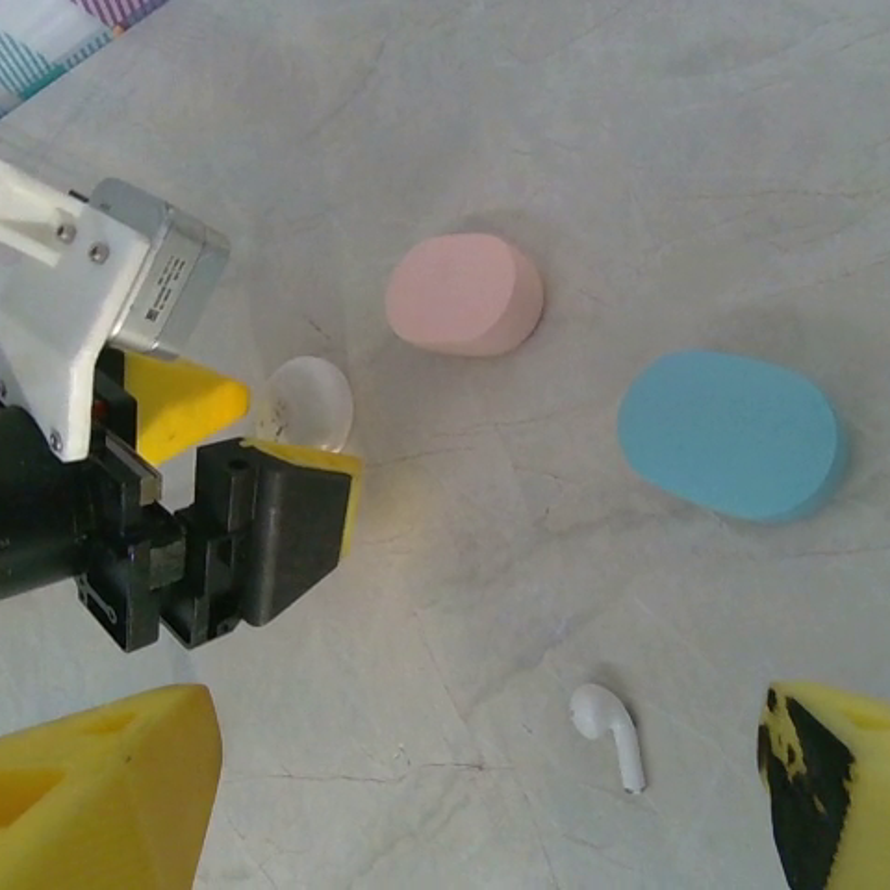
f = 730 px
The span of the blue case near (735, 432) from edge to edge is 1.6 inches.
End to end, the blue case near (735, 432) spans about 2.4 inches.
Of the pair the pink case near (466, 293) and the blue case near (735, 432), the one farther out is the pink case.
A gripper closing on the pink case near (466, 293) needs an opening of about 1.7 inches.
A string stretched from the white earbud near (597, 709) to the pink case near (466, 293) would measure 5.6 inches.
